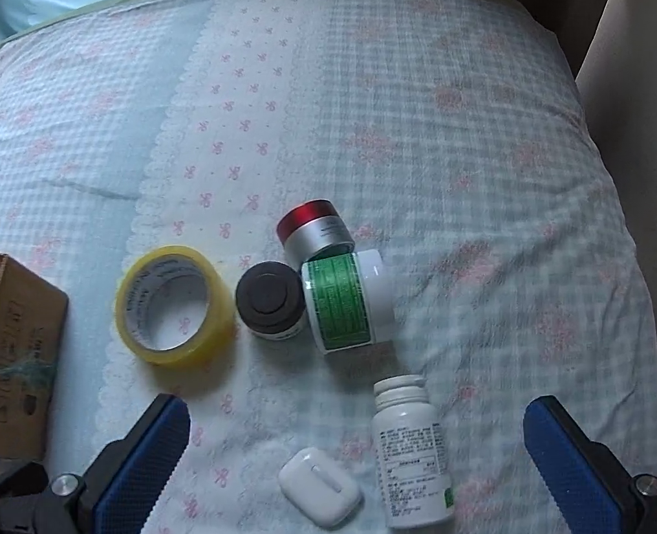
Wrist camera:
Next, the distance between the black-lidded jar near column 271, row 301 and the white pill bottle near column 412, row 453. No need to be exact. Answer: 14 centimetres.
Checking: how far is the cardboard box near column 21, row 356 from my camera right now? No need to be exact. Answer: 26 centimetres.
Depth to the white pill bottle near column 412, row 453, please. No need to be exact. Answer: 23 centimetres.
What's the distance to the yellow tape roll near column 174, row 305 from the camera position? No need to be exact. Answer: 33 centimetres.
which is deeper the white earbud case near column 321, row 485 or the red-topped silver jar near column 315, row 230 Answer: The red-topped silver jar.
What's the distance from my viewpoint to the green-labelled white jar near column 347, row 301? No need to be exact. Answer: 26 centimetres.
